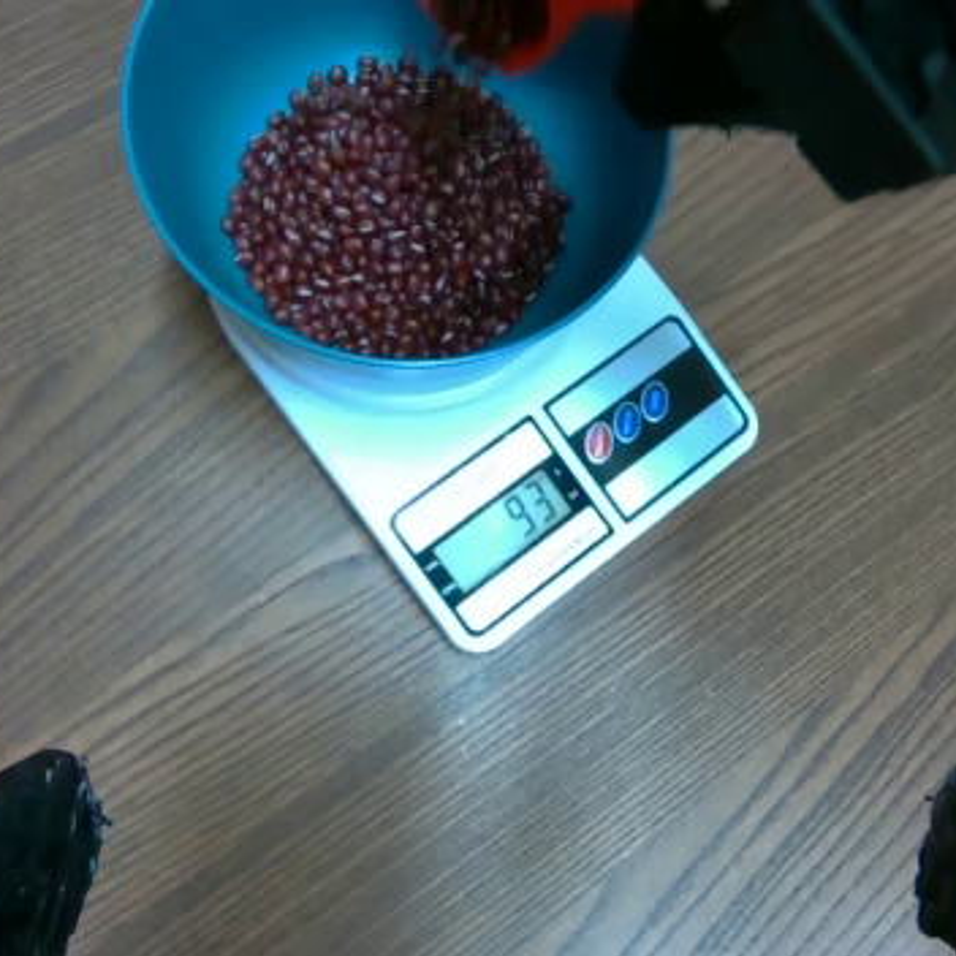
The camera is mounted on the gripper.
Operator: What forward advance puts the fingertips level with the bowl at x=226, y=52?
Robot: 10.1 inches
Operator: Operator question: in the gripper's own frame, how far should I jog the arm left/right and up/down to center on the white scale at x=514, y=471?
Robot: 0.2 inches left, 2.6 inches down
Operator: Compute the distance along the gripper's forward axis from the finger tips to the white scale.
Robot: 9.0 inches
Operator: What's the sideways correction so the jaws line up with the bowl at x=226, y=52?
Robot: 4.0 inches left
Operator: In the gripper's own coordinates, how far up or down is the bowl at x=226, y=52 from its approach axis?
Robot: 2.9 inches up
